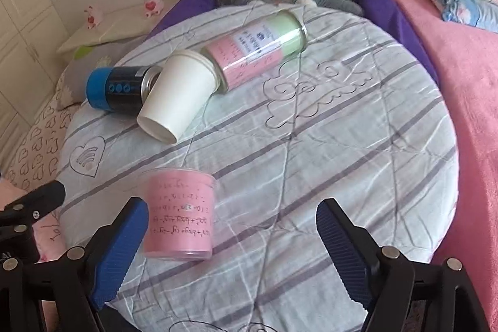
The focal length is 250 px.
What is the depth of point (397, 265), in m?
0.061
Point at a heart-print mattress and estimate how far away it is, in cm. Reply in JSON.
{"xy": [351, 121], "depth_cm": 25.7}
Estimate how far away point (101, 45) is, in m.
1.199
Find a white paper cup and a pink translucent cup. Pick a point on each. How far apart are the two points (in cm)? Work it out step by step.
White paper cup: at (189, 79), depth ≈ 27.5 cm
Pink translucent cup: at (179, 198), depth ≈ 18.5 cm
Gap in the image plane ≈ 11.0 cm
Depth gap = 27.5 − 18.5 = 9.0 cm
Distance = √(gap in the image plane² + depth gap²) = √(11.0² + 9.0²) = 14.2 cm
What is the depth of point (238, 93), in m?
0.324
